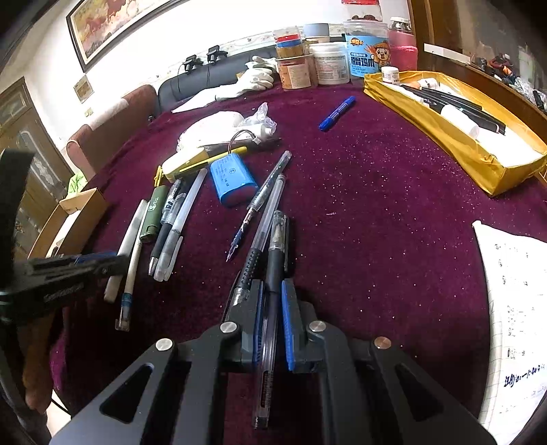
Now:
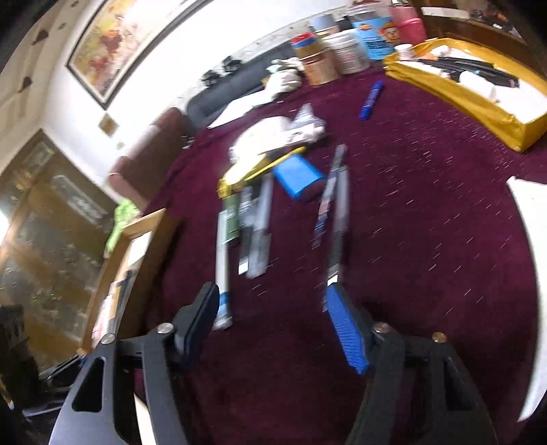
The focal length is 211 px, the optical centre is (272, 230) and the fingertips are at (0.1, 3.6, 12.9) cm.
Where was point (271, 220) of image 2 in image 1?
[188, 223]
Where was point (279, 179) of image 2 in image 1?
[211, 177]
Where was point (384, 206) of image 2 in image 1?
[315, 227]
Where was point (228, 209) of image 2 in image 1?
[152, 200]
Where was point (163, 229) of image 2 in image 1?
[89, 210]
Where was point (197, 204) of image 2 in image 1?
[133, 189]
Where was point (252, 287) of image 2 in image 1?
[154, 293]
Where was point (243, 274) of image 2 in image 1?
[148, 276]
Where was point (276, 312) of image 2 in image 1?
[171, 327]
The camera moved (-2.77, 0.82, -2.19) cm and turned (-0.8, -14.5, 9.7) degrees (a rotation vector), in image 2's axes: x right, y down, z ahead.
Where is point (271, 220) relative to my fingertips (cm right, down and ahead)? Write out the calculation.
Match in image 1: (188, 223)
Lens distortion: too large to triangulate
Depth by eye ≈ 22.4 cm
Right of the camera = (x - centre x) * depth / focal length = (271 - 272) * 22.4 / 211 = -0.1 cm
Down from the camera = (y - centre y) * depth / focal length = (220 - 230) * 22.4 / 211 = -1.1 cm
From the fingertips = (right, down, depth) - fingertips = (-0.1, -1.1, 22.4) - (0.1, 3.6, 12.9) = (-0.2, -4.7, 9.5) cm
If I closed now, would that point be between the fingertips? no
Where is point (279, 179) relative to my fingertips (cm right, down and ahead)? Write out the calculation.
Match in image 1: (211, 177)
Lens distortion: too large to triangulate
Depth by eye ≈ 24.0 cm
Right of the camera = (x - centre x) * depth / focal length = (279 - 272) * 24.0 / 211 = 0.8 cm
Down from the camera = (y - centre y) * depth / focal length = (179 - 230) * 24.0 / 211 = -5.8 cm
From the fingertips = (right, down, depth) - fingertips = (0.8, -5.8, 24.0) - (0.1, 3.6, 12.9) = (0.7, -9.4, 11.1) cm
If I closed now, would that point be between the fingertips? no
